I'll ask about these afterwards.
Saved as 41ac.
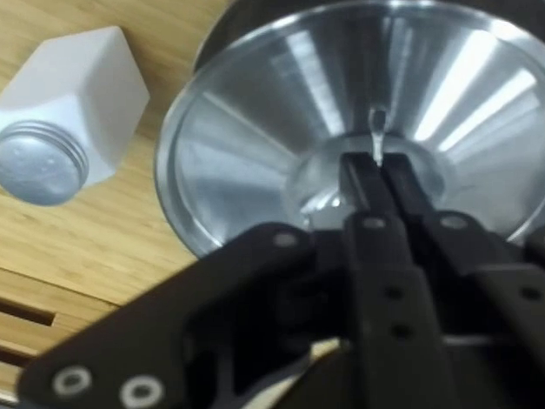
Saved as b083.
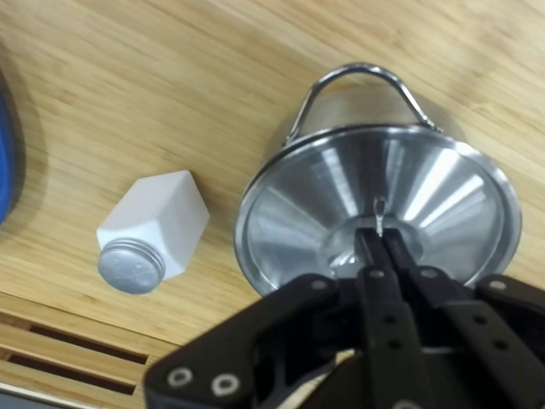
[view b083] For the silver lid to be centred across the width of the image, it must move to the right.
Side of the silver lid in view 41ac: left.
